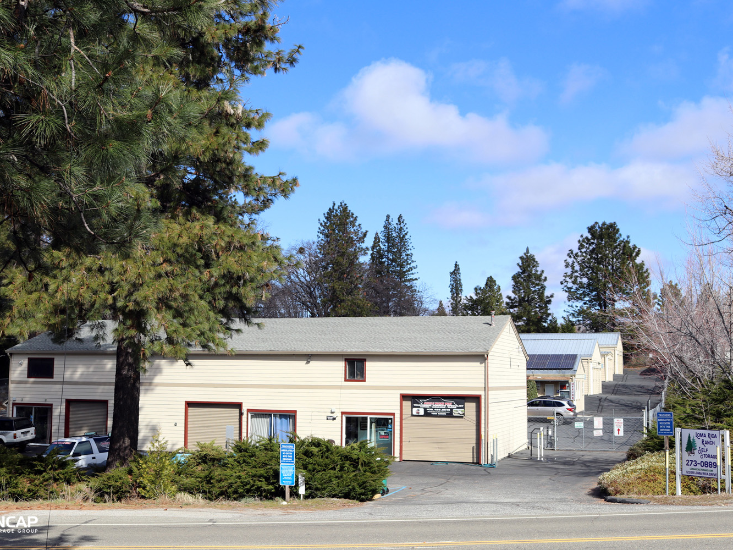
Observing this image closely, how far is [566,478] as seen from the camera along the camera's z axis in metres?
24.6

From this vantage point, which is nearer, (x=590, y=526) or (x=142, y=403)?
(x=590, y=526)

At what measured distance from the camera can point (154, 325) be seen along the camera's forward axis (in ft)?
56.0

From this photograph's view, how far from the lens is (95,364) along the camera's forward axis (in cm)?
3387

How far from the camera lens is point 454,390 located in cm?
2992

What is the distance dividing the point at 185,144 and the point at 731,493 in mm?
16305

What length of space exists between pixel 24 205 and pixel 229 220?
40.8ft

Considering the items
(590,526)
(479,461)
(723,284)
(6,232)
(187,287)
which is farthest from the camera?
(479,461)

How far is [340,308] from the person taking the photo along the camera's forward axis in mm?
62274

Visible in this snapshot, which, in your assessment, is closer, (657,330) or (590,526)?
(590,526)

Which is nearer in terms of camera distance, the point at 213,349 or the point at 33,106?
the point at 33,106

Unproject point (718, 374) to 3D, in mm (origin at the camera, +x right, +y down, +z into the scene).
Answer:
(12475, 3522, 24246)

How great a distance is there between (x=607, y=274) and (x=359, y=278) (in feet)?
103

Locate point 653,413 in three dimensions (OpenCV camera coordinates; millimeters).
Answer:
(16899, 8150, 40190)

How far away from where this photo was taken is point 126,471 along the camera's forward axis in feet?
55.4

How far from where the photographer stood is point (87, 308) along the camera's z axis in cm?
1653

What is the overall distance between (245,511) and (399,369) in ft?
53.1

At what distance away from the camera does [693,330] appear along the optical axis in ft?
83.3

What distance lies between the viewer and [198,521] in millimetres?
13515

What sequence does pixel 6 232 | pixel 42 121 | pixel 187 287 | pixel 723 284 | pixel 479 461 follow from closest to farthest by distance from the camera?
1. pixel 42 121
2. pixel 6 232
3. pixel 187 287
4. pixel 723 284
5. pixel 479 461

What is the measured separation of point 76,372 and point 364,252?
3589 cm

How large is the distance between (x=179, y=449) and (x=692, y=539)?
12.1 meters

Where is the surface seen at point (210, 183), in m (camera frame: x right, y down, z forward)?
(-4.36, -2.56, 18.82)
